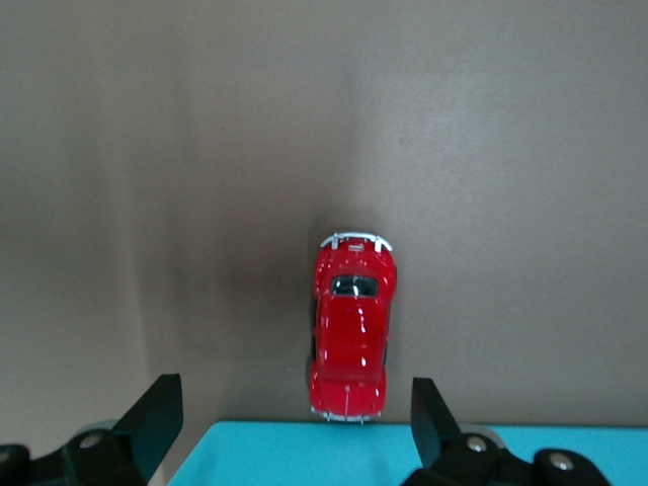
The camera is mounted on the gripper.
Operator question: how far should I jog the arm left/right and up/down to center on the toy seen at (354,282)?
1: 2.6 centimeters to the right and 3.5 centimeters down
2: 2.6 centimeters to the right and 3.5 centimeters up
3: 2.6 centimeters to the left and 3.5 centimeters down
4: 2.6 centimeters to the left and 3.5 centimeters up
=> 2: 2.6 centimeters to the right and 3.5 centimeters up
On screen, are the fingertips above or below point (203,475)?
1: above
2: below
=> 1: above
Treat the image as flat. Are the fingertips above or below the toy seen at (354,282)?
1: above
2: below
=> 2: below
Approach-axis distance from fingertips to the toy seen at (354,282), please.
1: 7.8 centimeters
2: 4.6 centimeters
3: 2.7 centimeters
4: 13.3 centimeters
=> 2: 4.6 centimeters
